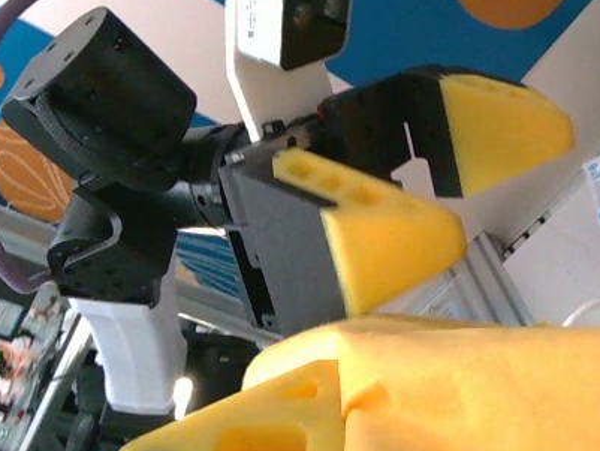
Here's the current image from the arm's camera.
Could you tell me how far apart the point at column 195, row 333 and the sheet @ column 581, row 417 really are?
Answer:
0.511 metres.
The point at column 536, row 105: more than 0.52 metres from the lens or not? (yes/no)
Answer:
No.
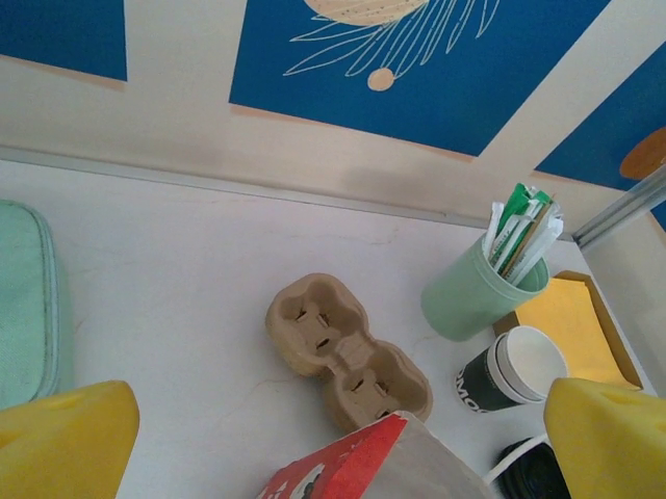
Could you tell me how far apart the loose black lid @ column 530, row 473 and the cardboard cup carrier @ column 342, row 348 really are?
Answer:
0.295 metres.
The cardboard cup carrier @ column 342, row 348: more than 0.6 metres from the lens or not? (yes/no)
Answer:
No.
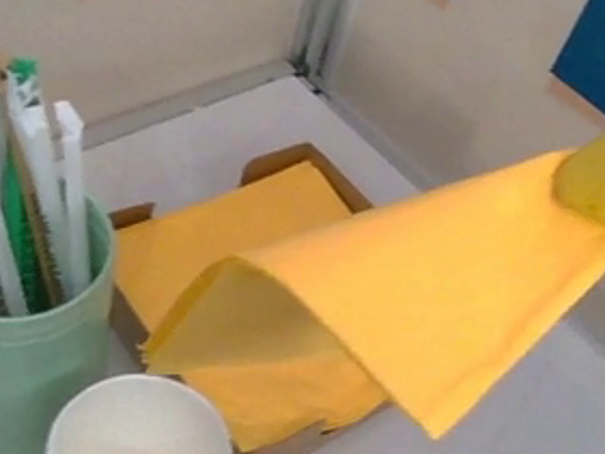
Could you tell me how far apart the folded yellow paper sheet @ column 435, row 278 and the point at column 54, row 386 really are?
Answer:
0.275 metres.
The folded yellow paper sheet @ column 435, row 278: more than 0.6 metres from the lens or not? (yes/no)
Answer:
No.
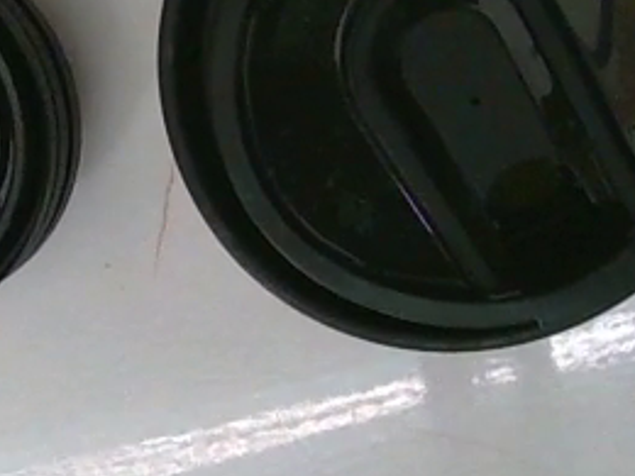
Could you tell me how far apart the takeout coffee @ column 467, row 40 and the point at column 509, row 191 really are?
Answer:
0.021 metres.
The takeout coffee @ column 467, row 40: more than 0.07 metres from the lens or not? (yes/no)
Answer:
Yes.
